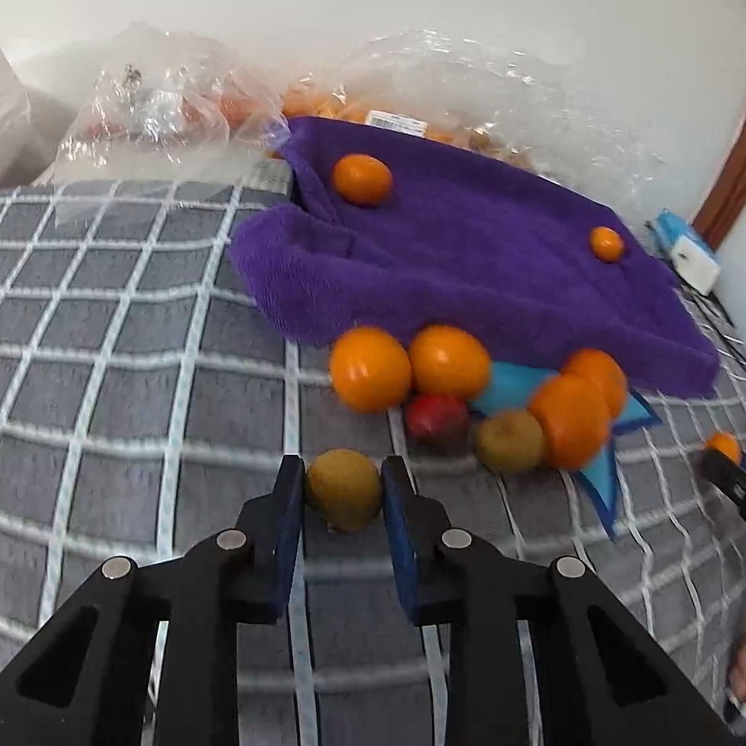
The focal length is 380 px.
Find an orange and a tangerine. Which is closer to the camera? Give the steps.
Orange: pixel (370, 366), depth ≈ 13.6 cm
Tangerine: pixel (363, 178), depth ≈ 22.0 cm
Compare the depths: 13.6 < 22.0
Answer: orange
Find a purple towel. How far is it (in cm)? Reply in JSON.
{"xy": [476, 246], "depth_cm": 23.7}
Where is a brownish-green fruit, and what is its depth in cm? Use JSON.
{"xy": [342, 478], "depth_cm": 10.9}
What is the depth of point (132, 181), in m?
0.203
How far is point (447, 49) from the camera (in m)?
0.284
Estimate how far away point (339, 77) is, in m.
0.300
